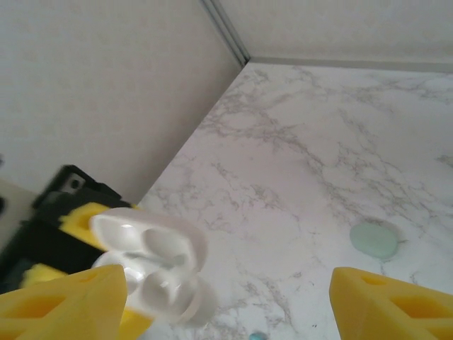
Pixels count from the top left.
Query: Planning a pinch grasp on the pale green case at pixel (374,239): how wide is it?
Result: 4.5 centimetres
